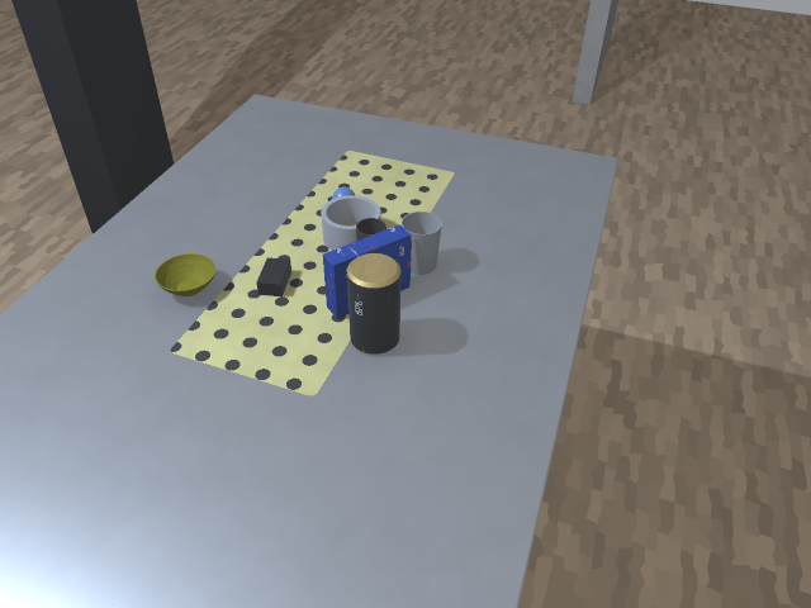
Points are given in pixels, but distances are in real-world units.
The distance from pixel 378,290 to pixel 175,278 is 35 cm.
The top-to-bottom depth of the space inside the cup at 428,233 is 7 cm.
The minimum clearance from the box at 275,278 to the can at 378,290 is 12 cm.
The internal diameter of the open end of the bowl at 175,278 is 8 cm.
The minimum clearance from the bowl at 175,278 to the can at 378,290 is 21 cm.
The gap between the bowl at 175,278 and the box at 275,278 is 6 cm.
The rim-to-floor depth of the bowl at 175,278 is 3 cm.
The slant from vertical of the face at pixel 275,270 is 90 deg.
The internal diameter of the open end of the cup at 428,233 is 6 cm.
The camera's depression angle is 42 deg.
